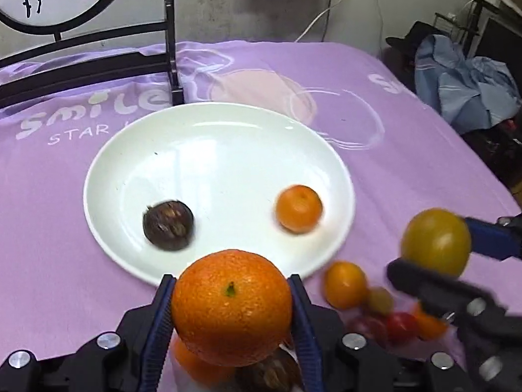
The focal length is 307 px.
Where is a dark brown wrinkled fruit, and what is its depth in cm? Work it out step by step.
Position in the image: (167, 224)
Edges: (143, 230), (194, 222)
Size in the image = sqrt((194 - 143)^2 + (230 - 222)^2) = 52 px
Real size ≈ 4.2 cm
Depth = focal length * real size / size in the image = 307 * 4.2 / 52 = 24.8 cm
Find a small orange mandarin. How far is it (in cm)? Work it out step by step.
Position in the image: (298, 208)
Edges: (287, 231), (310, 187)
Size in the image = sqrt((310 - 287)^2 + (231 - 187)^2) = 50 px
Real size ≈ 4.3 cm
Depth = focal length * real size / size in the image = 307 * 4.3 / 50 = 26.4 cm
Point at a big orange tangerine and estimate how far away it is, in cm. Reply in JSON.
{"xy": [231, 305], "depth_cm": 9.3}
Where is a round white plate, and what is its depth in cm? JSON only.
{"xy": [219, 139], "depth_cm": 35.5}
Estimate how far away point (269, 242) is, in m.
0.27
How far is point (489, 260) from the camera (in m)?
0.26
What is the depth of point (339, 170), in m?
0.30
